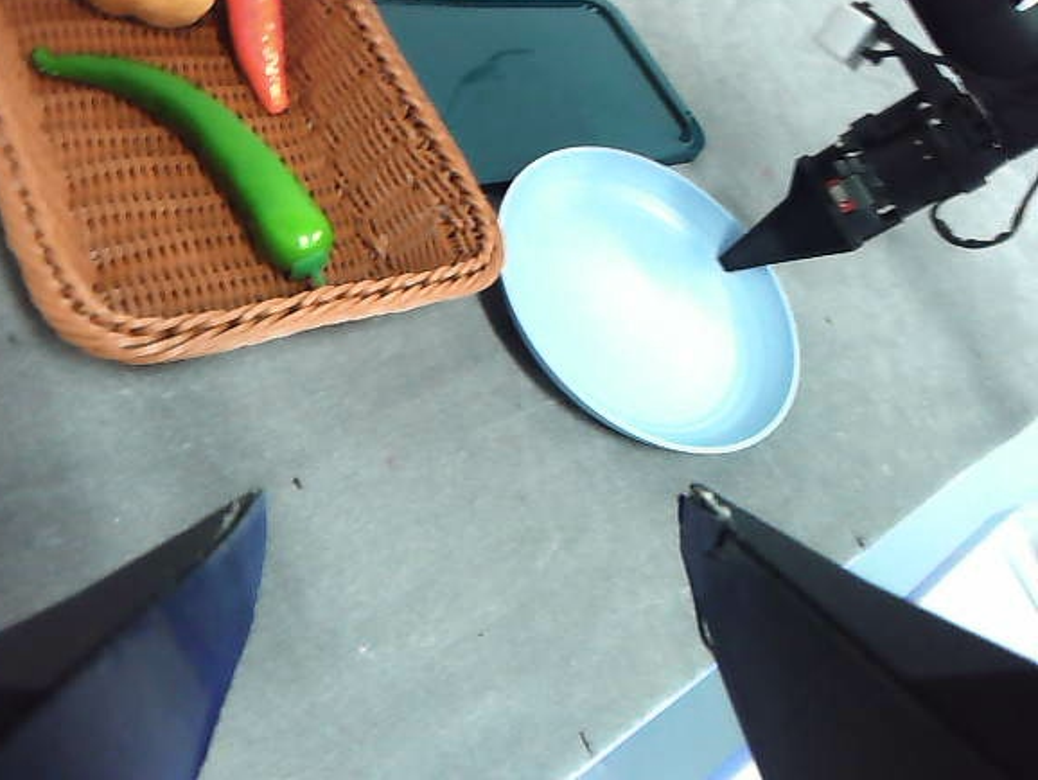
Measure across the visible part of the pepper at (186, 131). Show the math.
Actual size ~ 14.6 cm
Opposite edges: (92, 54), (331, 252)
Apparent size = sqrt((331 - 92)**2 + (252 - 54)**2) = 310 px
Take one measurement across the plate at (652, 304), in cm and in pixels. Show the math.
Actual size ~ 20.0 cm
Opposite edges: (540, 158), (748, 447)
Apparent size = sqrt((748 - 540)**2 + (447 - 158)**2) = 356 px
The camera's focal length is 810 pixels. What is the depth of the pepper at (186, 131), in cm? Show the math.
Distance from the camera = focal length * actual size / apparent size = 810 * 14.6 / 310 = 38.1 cm
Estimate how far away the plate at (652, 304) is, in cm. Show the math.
Distance from the camera = focal length * actual size / apparent size = 810 * 20.0 / 356 = 45.5 cm
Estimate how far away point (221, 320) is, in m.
0.290
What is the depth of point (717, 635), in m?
0.117
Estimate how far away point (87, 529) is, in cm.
29.6
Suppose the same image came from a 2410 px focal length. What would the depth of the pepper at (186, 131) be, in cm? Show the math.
Distance from the camera = focal length * actual size / apparent size = 2410 * 14.6 / 310 = 113.5 cm
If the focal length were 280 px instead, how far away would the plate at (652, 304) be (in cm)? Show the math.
Distance from the camera = focal length * actual size / apparent size = 280 * 20.0 / 356 = 15.7 cm
